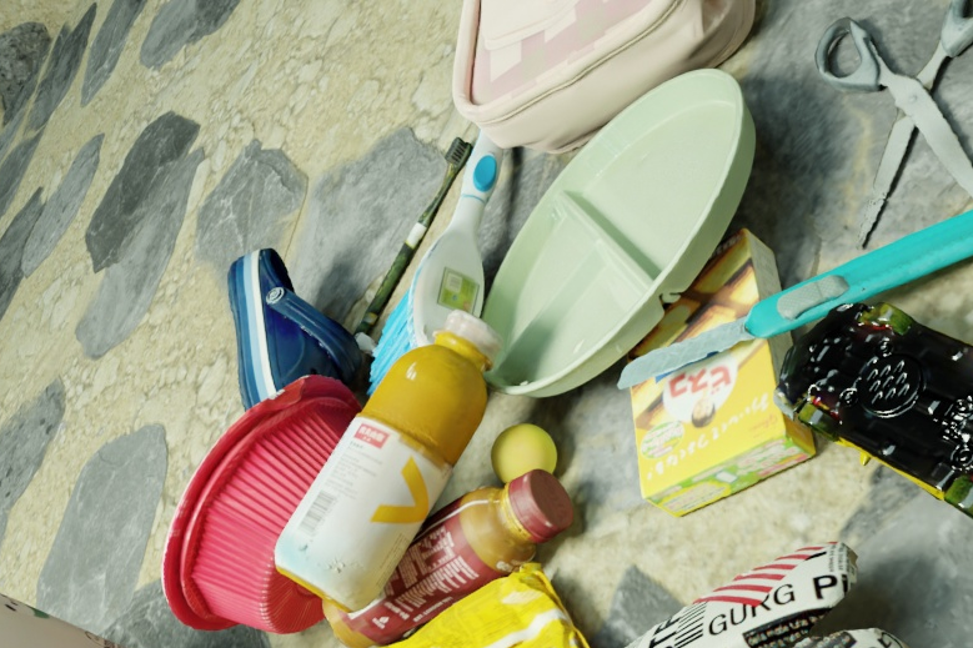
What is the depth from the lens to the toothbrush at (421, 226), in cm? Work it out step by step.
Opposite edges: (465, 139), (359, 334)
Real size parallel to the image plane ≈ 18.0 cm
Apparent size = sqrt((465 - 359)^2 + (334 - 139)^2) = 222 px
Focal length ≈ 1150 px
Distance = focal length * real size / apparent size = 1150 * 18.0 / 222 = 93.2 cm
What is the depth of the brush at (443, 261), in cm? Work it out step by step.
Opposite edges: (494, 143), (369, 393)
Real size parallel to the image plane ≈ 20.3 cm
Apparent size = sqrt((494 - 369)^2 + (393 - 143)^2) = 280 px
Distance = focal length * real size / apparent size = 1150 * 20.3 / 280 = 83.4 cm
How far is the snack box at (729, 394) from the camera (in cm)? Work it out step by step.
Opposite edges: (736, 232), (787, 469)
Real size parallel to the image plane ≈ 13.1 cm
Apparent size = sqrt((787 - 736)^2 + (469 - 232)^2) = 242 px
Distance = focal length * real size / apparent size = 1150 * 13.1 / 242 = 62.3 cm
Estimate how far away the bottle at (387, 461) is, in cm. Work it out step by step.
Opposite edges: (477, 317), (313, 593)
Real size parallel to the image plane ≈ 19.1 cm
Apparent size = sqrt((477 - 313)^2 + (593 - 317)^2) = 321 px
Distance = focal length * real size / apparent size = 1150 * 19.1 / 321 = 68.4 cm
